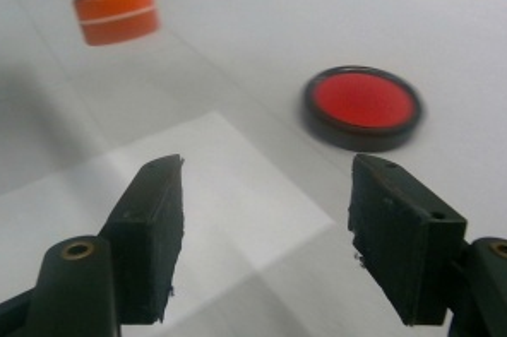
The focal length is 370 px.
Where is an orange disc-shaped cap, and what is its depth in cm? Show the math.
Position in the image: (117, 12)
Endpoints: (79, 22), (155, 6)
Size in pixels = √((155 − 79)² + (22 − 6)²) = 78 px
True size ≈ 2.4 cm
Distance from the camera = focal length × true size ÷ size in pixels = 370 × 2.4 ÷ 78 = 11.4 cm
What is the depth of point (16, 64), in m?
0.271
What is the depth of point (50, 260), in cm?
6.4
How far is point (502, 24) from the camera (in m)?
0.303
